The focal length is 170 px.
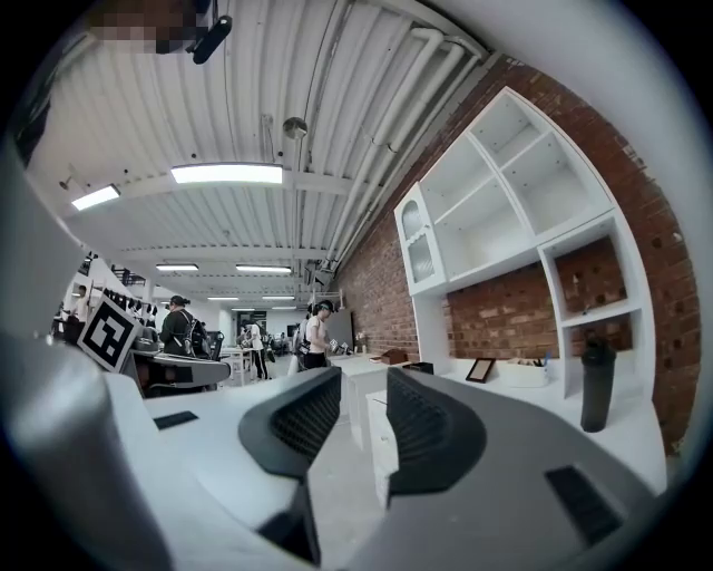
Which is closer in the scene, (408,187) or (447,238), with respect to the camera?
(447,238)

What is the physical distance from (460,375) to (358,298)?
2069 millimetres

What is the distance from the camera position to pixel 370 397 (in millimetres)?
709

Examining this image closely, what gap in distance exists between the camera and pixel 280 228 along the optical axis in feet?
8.72

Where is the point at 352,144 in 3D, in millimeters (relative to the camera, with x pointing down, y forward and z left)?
(-1466, 1441, 70)

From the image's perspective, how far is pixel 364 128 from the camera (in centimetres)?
128.7

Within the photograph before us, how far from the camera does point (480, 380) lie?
0.62 m

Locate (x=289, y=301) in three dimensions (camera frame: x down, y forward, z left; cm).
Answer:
(44.0, 431.6, 189.5)

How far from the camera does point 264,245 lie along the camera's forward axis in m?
3.13

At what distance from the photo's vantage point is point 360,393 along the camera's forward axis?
3.984ft

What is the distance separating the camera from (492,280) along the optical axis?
0.77 m

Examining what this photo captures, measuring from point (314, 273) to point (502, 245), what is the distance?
3.76 meters

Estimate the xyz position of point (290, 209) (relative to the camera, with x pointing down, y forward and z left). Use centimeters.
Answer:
(-113.3, 226.2, 102.6)

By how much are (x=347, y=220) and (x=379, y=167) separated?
1.10m

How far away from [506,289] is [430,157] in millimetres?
1198

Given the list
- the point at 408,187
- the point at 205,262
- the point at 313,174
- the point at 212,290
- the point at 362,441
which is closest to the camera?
the point at 362,441

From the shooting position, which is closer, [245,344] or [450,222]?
[450,222]

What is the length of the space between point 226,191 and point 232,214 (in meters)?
0.51

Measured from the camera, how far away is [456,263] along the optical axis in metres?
0.78

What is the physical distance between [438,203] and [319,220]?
7.037ft

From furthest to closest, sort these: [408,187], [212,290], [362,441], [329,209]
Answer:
[212,290]
[329,209]
[408,187]
[362,441]

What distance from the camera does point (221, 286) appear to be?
13.058 ft

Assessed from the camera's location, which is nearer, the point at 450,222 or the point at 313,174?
the point at 450,222
